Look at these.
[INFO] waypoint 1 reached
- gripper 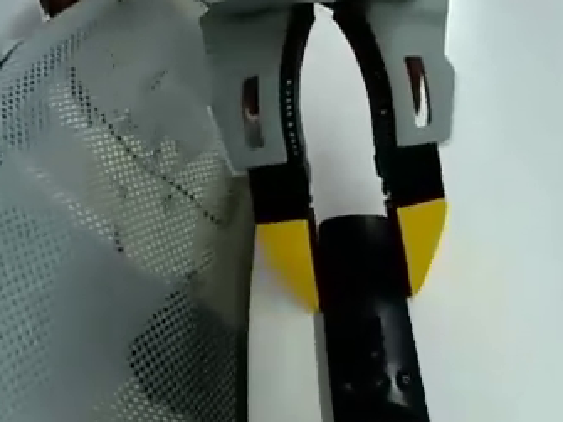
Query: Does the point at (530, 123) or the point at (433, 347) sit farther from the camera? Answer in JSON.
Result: {"result": "point at (530, 123)"}
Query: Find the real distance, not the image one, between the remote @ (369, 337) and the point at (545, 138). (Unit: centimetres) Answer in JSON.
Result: {"result_cm": 19.9}
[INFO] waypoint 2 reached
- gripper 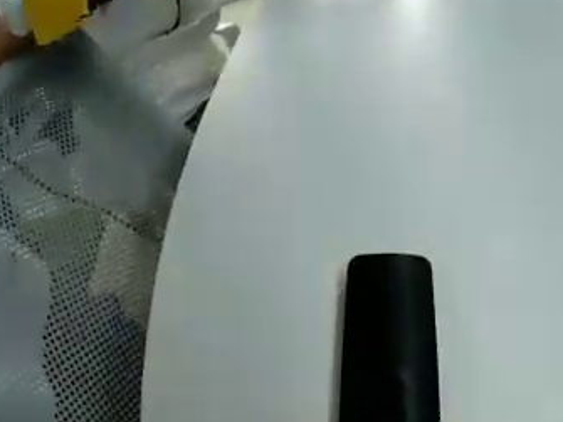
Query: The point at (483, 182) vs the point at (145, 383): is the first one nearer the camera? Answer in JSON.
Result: {"result": false}
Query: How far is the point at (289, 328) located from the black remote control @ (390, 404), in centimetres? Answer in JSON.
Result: {"result_cm": 5.9}
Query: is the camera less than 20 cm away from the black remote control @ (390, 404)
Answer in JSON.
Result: {"result": true}
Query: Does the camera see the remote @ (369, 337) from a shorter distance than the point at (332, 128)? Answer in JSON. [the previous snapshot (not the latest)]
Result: {"result": true}
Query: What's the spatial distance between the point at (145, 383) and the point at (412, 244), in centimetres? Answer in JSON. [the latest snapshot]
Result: {"result_cm": 14.7}
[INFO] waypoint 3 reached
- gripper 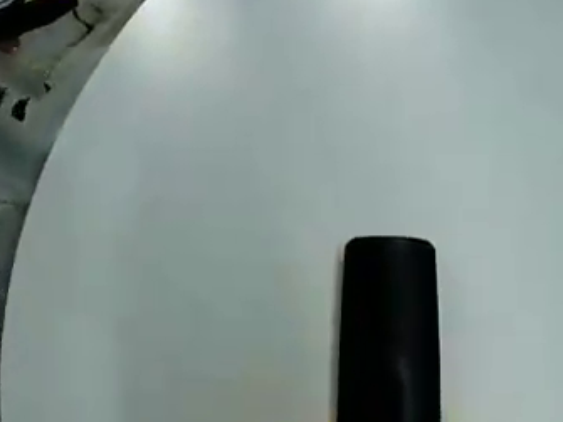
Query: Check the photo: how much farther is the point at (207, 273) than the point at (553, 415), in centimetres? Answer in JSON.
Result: {"result_cm": 7.8}
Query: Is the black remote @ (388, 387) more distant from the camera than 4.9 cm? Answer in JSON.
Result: {"result": true}
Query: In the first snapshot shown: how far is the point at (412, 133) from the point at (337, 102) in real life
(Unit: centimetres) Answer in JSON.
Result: {"result_cm": 15.4}
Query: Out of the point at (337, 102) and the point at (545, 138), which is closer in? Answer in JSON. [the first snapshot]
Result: {"result": "point at (545, 138)"}
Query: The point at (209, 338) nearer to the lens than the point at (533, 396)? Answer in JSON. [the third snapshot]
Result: {"result": false}
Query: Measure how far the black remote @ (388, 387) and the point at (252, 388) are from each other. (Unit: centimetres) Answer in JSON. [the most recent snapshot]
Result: {"result_cm": 5.8}
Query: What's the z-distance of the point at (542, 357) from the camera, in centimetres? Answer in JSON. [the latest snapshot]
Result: {"result_cm": 10.4}
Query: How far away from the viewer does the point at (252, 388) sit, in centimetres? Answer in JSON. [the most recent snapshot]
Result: {"result_cm": 13.3}
